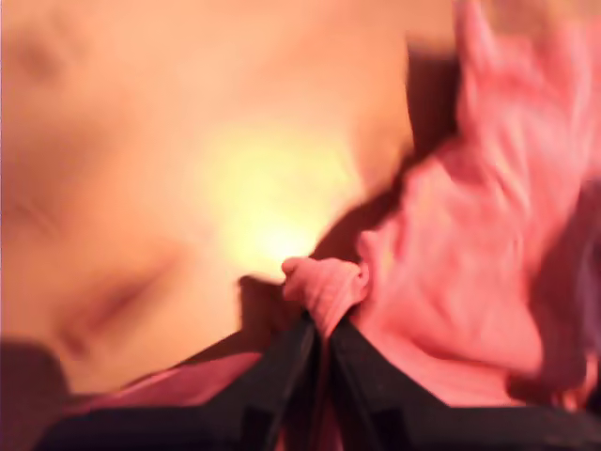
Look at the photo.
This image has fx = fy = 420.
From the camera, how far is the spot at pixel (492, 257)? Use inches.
7.1 in
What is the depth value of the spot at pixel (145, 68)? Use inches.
6.1 in
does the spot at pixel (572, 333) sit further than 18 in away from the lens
No
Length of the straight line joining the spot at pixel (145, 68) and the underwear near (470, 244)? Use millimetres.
143 mm
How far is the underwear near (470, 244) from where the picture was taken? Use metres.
0.176 m
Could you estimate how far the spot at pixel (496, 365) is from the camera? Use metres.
0.174 m
